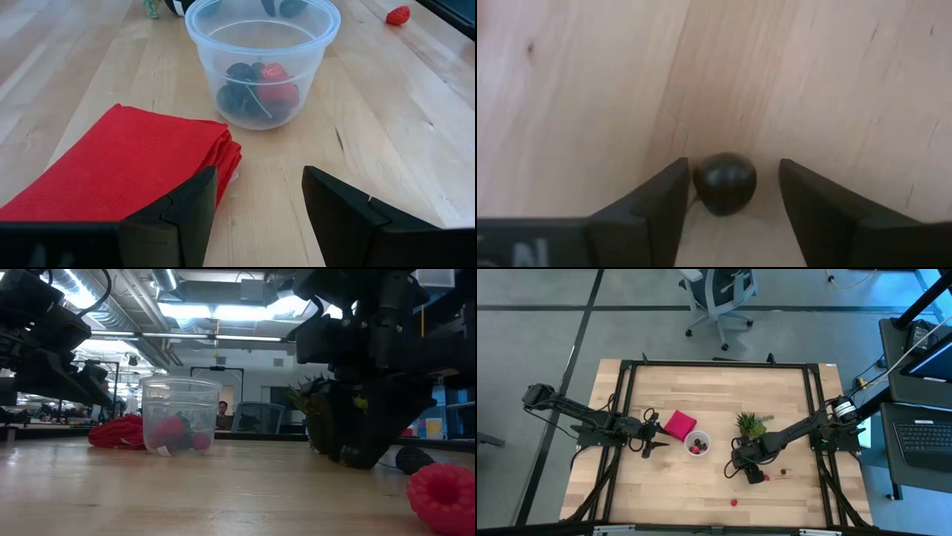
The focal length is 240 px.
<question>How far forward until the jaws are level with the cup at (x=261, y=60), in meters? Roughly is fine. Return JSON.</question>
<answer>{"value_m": 0.06}</answer>
